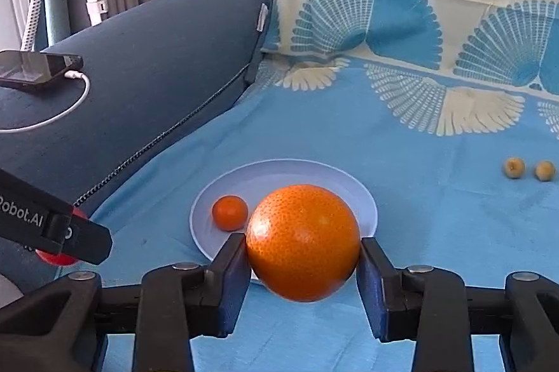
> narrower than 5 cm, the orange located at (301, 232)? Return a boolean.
True
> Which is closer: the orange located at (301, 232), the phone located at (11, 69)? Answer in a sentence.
That's the orange.
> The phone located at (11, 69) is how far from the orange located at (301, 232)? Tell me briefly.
approx 50.9 cm
